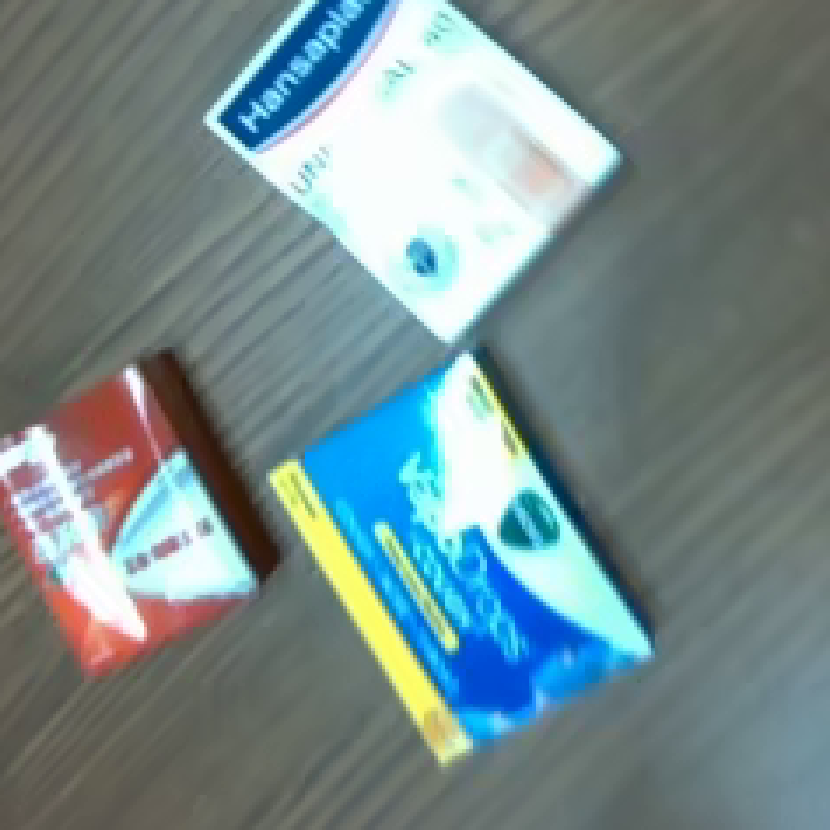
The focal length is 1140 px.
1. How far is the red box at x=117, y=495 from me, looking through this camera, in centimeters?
around 38.4 centimeters
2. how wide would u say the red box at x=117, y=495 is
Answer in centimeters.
around 7.6 centimeters
